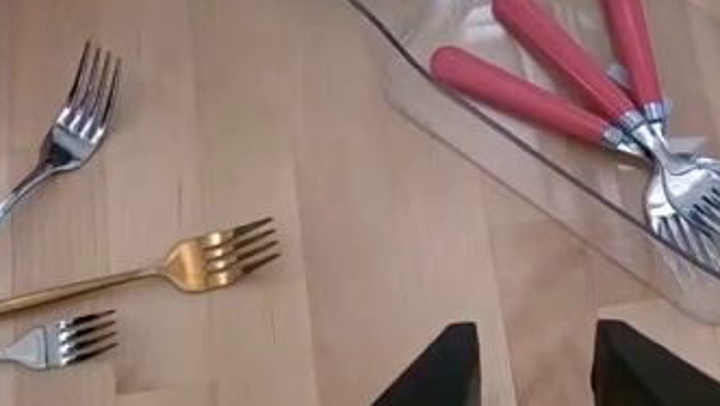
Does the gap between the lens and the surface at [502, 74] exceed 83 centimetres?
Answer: no
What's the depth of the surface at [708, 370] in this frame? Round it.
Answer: Estimated at 32 centimetres.
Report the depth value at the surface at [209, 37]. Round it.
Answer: 39 centimetres.
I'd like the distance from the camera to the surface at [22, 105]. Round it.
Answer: That's 39 centimetres.
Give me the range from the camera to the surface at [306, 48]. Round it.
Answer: The surface at [306, 48] sits about 39 centimetres away.
